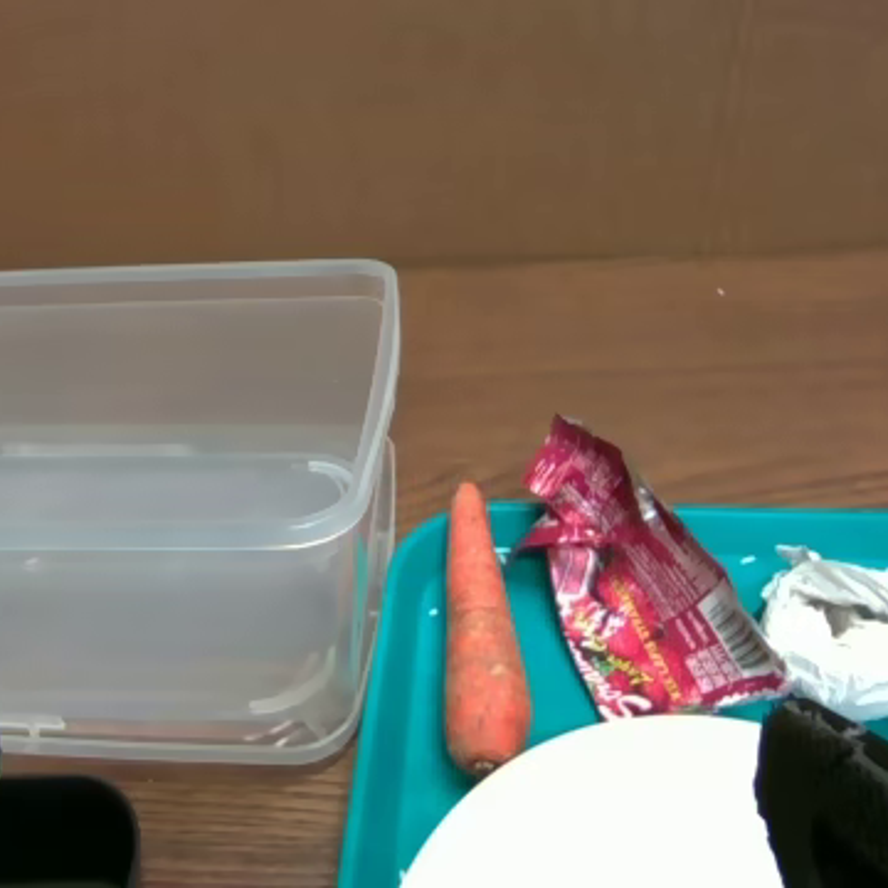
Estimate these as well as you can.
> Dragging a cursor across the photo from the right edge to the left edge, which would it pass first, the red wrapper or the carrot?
the red wrapper
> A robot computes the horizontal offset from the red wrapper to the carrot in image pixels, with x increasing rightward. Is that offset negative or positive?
negative
